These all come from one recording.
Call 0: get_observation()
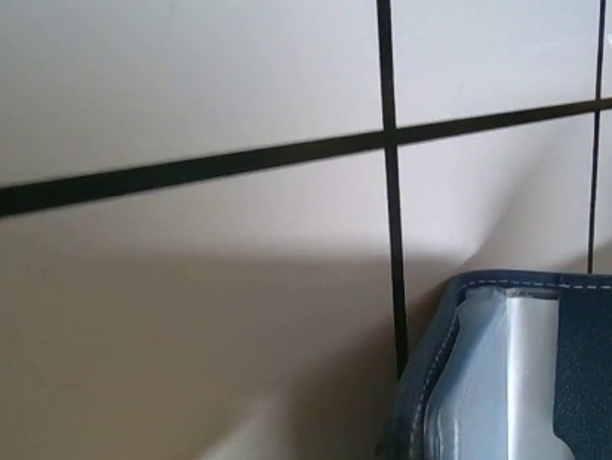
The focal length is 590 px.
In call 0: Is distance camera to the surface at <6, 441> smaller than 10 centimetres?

yep

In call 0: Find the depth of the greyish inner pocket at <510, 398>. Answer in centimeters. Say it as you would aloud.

fourteen centimetres

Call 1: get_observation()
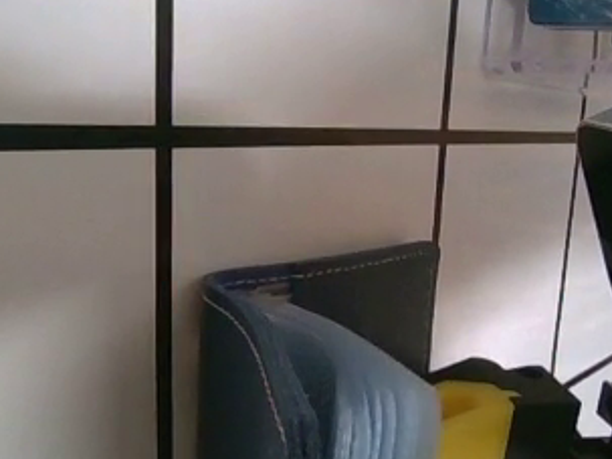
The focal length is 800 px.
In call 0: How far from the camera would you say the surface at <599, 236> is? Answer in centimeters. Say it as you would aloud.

twenty centimetres

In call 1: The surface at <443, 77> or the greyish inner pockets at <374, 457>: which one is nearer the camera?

the greyish inner pockets at <374, 457>

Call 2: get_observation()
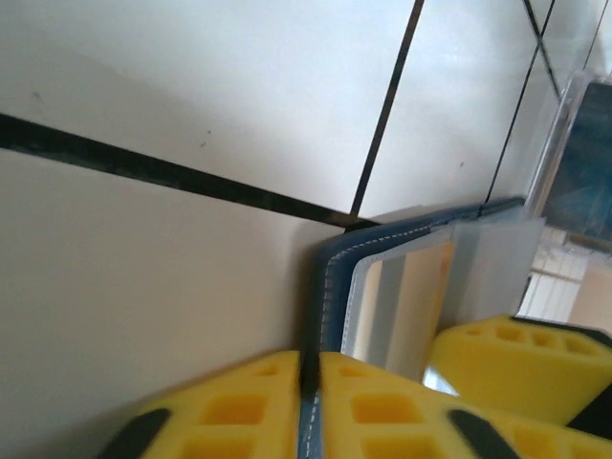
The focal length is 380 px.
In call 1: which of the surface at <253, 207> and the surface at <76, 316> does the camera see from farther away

the surface at <253, 207>

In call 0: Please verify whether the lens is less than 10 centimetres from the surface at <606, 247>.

nope

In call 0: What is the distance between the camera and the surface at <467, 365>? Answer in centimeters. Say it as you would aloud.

eleven centimetres

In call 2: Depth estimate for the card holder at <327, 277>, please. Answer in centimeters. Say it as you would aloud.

nine centimetres

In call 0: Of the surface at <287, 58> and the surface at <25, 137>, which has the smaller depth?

the surface at <25, 137>

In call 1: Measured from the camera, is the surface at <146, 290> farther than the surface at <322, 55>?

nope

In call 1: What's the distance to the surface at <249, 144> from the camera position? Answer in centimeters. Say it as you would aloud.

sixteen centimetres

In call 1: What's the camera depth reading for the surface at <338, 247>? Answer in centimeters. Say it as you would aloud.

nineteen centimetres

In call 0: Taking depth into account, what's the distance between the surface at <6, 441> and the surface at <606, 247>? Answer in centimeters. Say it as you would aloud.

nineteen centimetres

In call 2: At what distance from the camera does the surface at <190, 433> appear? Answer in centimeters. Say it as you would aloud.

six centimetres

